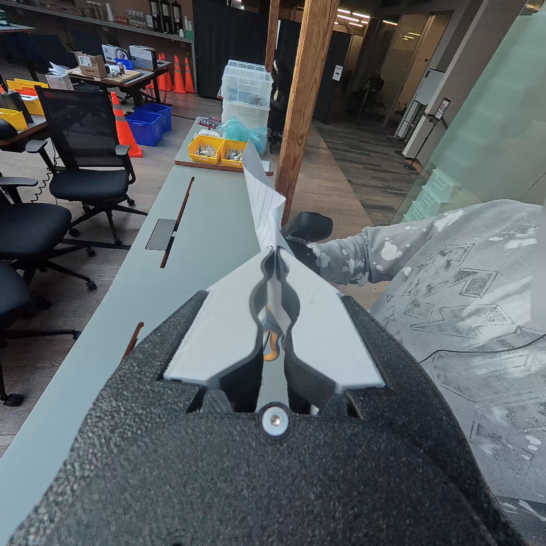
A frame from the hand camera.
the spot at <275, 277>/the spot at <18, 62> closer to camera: The spot at <275, 277>.
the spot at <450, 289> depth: 37 centimeters.
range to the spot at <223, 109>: 177 centimeters.
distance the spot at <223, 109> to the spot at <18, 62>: 558 centimeters.
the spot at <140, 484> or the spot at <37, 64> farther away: The spot at <37, 64>.
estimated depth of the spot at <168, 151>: 357 centimeters.
